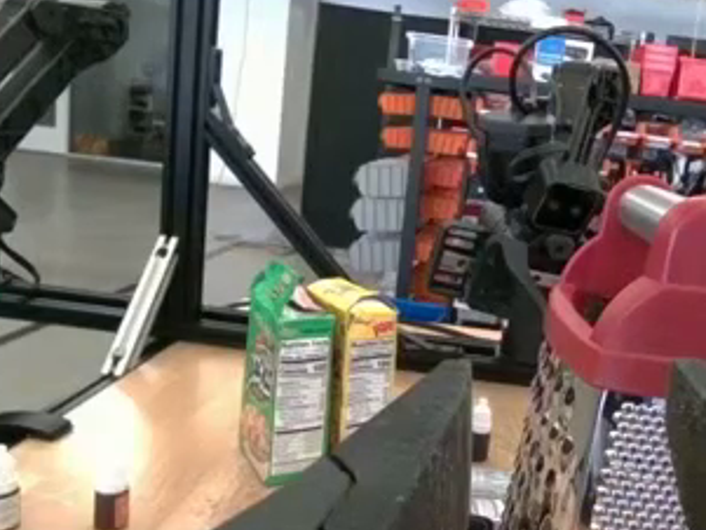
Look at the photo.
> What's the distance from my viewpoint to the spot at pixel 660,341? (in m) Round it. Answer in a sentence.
From the viewpoint of this photo, the spot at pixel 660,341 is 0.25 metres away.
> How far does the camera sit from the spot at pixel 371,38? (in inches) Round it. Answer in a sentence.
The spot at pixel 371,38 appears at a camera distance of 162 inches.
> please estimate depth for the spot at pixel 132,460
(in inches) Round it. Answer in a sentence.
Relative to the camera, the spot at pixel 132,460 sits at a depth of 22 inches.
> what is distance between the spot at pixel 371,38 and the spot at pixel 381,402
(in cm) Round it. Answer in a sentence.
The distance of the spot at pixel 371,38 from the spot at pixel 381,402 is about 379 centimetres.
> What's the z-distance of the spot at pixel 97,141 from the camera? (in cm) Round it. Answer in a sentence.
In camera coordinates, the spot at pixel 97,141 has a depth of 500 centimetres.
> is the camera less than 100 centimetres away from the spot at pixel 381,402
Yes
